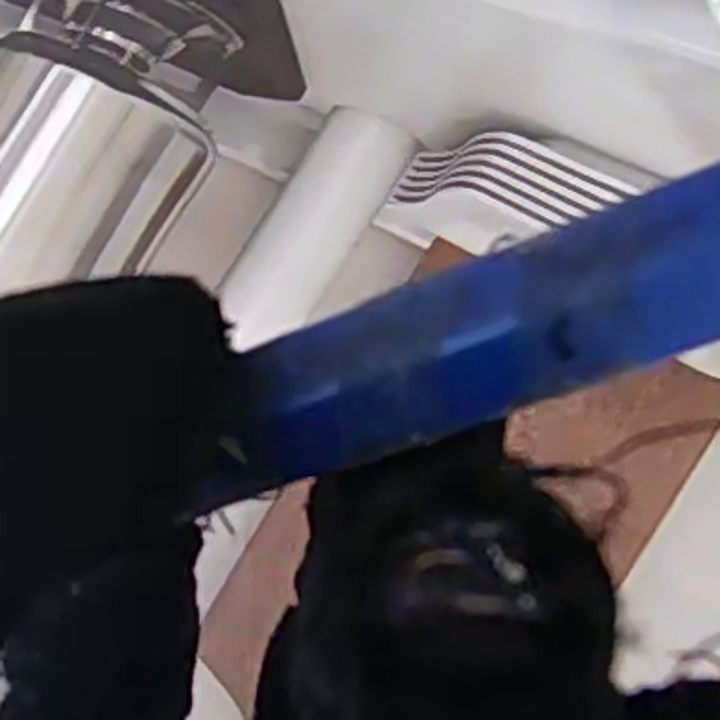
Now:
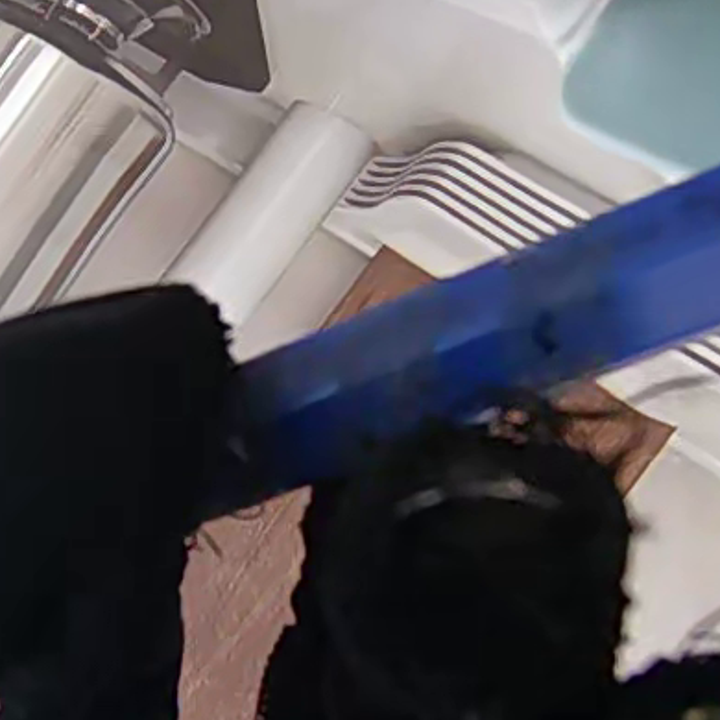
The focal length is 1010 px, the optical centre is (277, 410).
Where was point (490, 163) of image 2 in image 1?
[536, 150]
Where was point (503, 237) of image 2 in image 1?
[554, 219]
